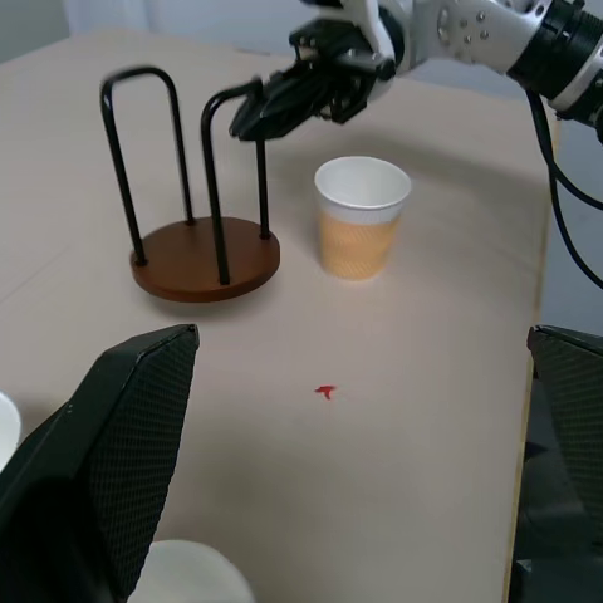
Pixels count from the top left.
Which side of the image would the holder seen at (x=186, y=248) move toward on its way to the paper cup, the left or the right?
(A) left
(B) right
B
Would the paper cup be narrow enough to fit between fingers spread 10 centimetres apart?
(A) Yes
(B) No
A
